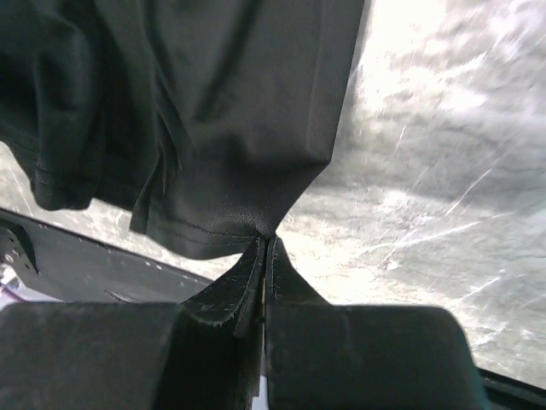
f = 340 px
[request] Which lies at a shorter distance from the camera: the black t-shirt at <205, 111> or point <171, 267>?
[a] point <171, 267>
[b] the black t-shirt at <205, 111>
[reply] b
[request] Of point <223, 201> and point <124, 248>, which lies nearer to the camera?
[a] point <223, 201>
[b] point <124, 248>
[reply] a
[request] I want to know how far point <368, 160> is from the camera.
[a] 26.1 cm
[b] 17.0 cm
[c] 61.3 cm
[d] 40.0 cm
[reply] b
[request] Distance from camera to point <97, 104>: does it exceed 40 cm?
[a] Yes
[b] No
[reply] b
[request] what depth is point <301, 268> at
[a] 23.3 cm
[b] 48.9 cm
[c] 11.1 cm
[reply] a
